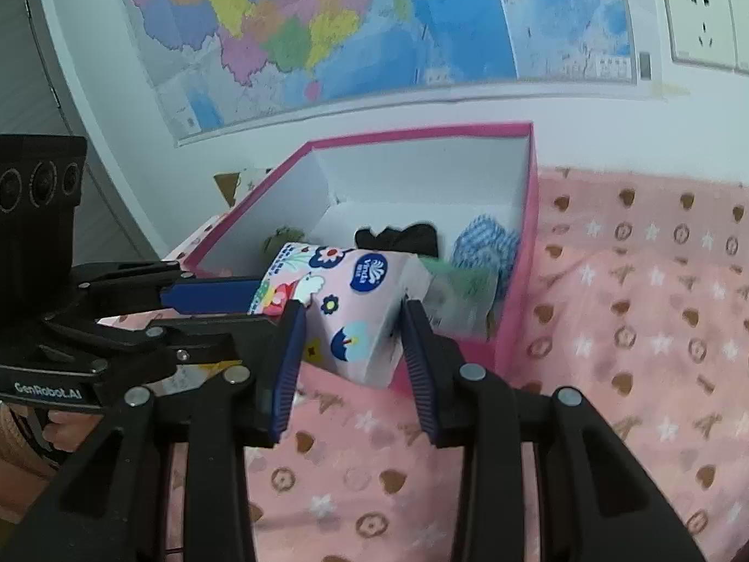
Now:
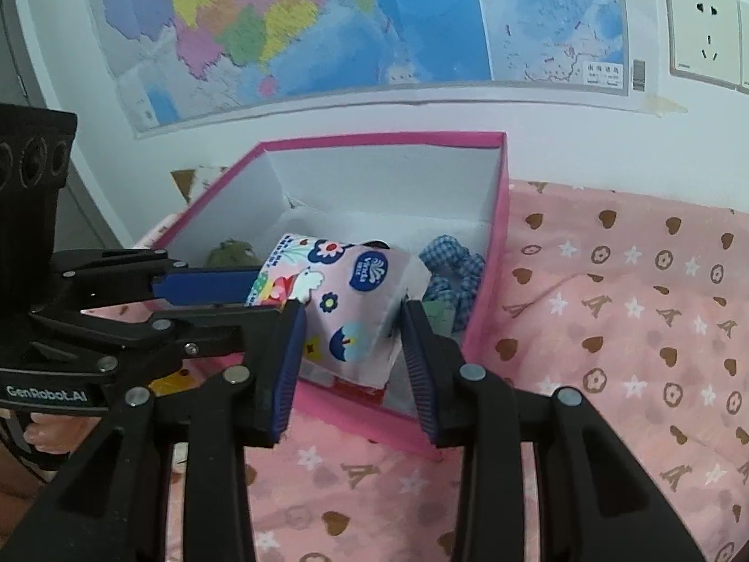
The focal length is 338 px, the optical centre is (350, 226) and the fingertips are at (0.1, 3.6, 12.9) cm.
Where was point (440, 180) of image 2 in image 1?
[476, 168]
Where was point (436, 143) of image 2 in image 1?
[471, 135]
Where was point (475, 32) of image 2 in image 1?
[501, 35]
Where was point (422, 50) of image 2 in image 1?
[455, 53]
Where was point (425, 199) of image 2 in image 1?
[464, 187]
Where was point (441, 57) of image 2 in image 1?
[472, 58]
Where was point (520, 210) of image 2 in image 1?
[549, 194]
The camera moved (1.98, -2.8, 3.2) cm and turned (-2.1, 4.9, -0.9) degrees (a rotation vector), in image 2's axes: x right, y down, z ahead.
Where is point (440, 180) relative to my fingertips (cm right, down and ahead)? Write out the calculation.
Same point in image 1: (476, 168)
Lens distortion: too large to triangulate
Estimated depth ≈ 32.4 cm
Right of the camera ≈ 8.9 cm
Down from the camera ≈ -4.5 cm
From the fingertips = (right, down, depth) − fingertips = (8.9, -4.5, 32.4) − (0.1, 3.6, 12.9) = (8.8, -8.1, 19.5) cm
Between the fingers? no
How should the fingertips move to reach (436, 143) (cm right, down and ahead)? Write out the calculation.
Same point in image 1: (471, 135)
Lens distortion: too large to triangulate
Estimated depth ≈ 29.7 cm
Right of the camera ≈ 7.9 cm
Down from the camera ≈ -7.6 cm
From the fingertips = (right, down, depth) − fingertips = (7.9, -7.6, 29.7) − (0.1, 3.6, 12.9) = (7.8, -11.2, 16.8) cm
Between the fingers? no
